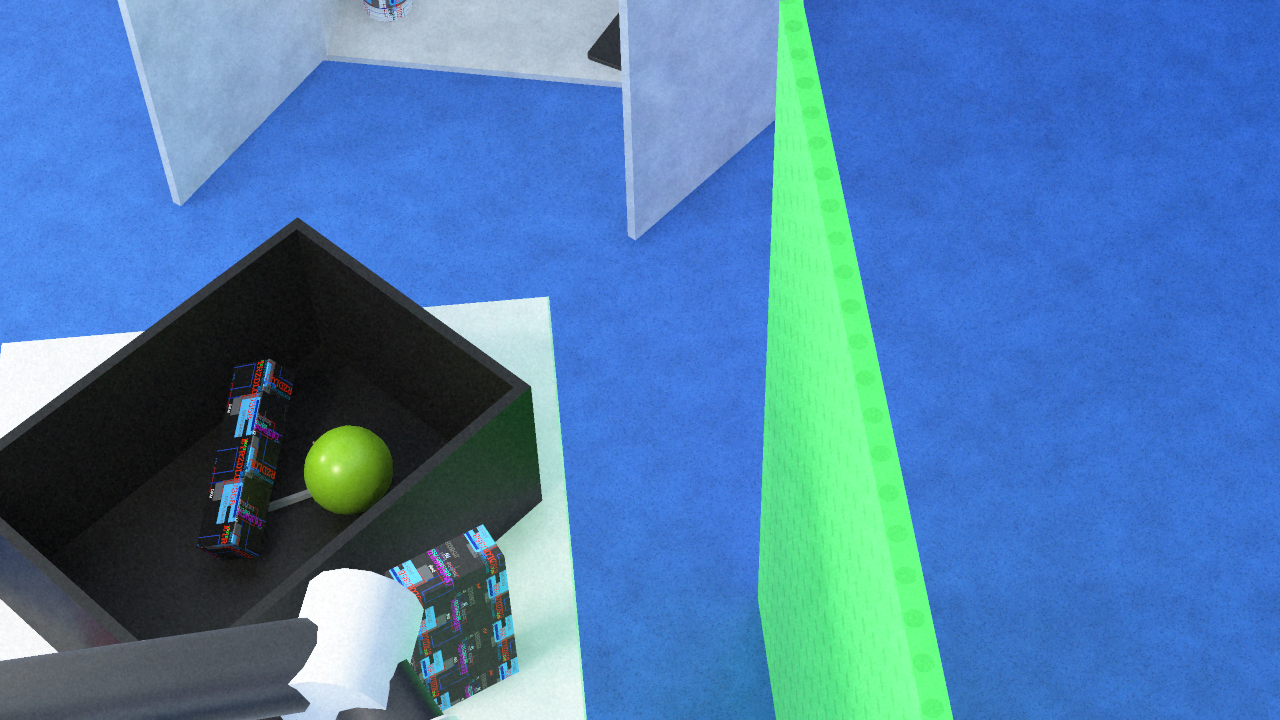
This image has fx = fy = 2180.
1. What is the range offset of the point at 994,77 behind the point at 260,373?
approx. 122 centimeters
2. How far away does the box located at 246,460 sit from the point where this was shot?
approx. 196 centimeters
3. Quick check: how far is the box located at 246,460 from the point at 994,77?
approx. 161 centimeters
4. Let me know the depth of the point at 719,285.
approx. 297 centimeters
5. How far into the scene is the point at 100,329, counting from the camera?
approx. 294 centimeters
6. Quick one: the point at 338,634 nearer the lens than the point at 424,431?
yes
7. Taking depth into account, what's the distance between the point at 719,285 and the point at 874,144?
approx. 35 centimeters
